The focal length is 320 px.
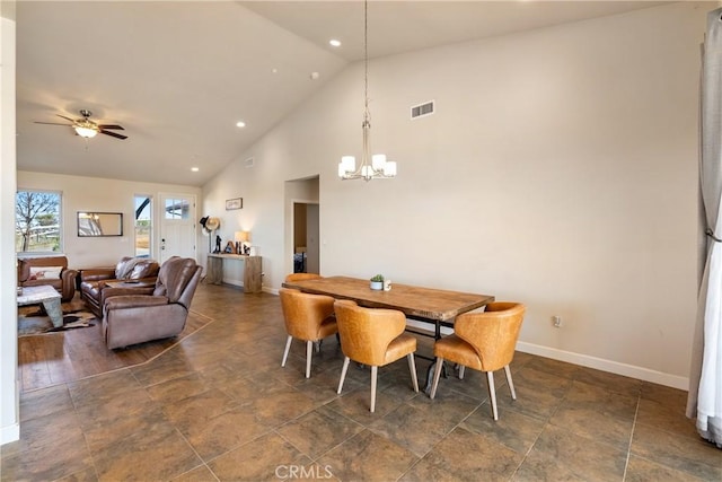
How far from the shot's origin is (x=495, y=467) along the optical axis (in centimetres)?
190

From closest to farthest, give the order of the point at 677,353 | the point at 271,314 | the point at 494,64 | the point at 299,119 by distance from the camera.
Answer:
the point at 677,353 < the point at 494,64 < the point at 271,314 < the point at 299,119

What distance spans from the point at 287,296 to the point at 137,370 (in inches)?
68.2

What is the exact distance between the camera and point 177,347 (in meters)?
3.88

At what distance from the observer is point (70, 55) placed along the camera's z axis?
4164mm

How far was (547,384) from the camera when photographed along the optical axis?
9.68ft

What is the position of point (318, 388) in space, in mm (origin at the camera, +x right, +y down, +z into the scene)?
(-384, 1343, 2871)

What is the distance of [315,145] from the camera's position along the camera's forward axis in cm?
607

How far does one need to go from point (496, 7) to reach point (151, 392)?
4973 mm

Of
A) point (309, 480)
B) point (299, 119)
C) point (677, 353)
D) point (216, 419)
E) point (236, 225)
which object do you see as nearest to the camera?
point (309, 480)

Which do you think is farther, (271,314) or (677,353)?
(271,314)

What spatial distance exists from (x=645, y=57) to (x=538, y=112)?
3.07ft

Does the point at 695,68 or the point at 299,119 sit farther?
the point at 299,119

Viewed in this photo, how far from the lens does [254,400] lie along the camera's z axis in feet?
8.75

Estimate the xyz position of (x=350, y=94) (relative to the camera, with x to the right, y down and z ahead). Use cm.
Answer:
(-18, -252, 543)

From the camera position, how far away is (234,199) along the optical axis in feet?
27.5

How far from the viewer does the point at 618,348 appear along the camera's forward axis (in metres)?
3.17

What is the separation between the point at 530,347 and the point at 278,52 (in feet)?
17.4

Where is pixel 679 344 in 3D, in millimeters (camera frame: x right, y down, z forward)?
(2906, 946, 2881)

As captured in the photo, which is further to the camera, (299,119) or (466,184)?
(299,119)

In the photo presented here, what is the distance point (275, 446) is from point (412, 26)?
4.54 m

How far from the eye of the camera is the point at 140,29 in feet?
13.0

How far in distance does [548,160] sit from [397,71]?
8.40ft
